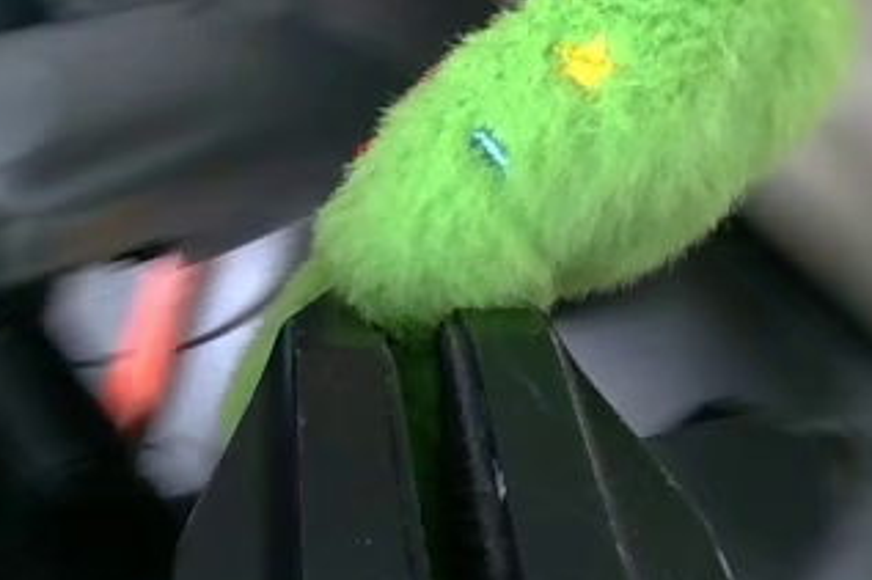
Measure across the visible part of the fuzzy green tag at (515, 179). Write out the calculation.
Actual size ≈ 2.4 cm
Edges: (431, 69), (600, 290)
Apparent size = √((600 - 431)² + (290 - 69)²) = 278 px
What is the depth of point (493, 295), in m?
0.08
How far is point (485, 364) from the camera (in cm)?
7.5
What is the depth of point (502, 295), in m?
0.08
